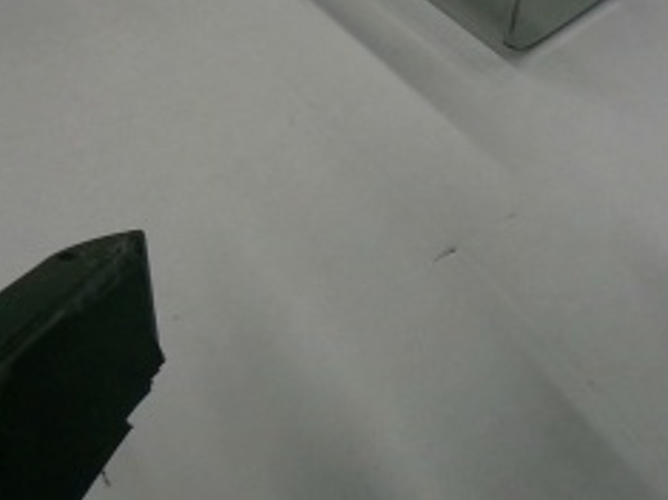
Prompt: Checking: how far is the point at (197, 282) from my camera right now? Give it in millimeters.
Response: That's 149 mm.

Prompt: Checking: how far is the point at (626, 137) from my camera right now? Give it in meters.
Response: Approximately 0.155 m.

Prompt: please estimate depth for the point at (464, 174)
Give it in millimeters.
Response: Maybe 155 mm.

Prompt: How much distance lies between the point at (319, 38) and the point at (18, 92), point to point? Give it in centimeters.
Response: I'd say 8.7 cm.

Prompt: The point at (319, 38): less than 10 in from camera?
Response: Yes.

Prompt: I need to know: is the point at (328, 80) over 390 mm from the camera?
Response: No.

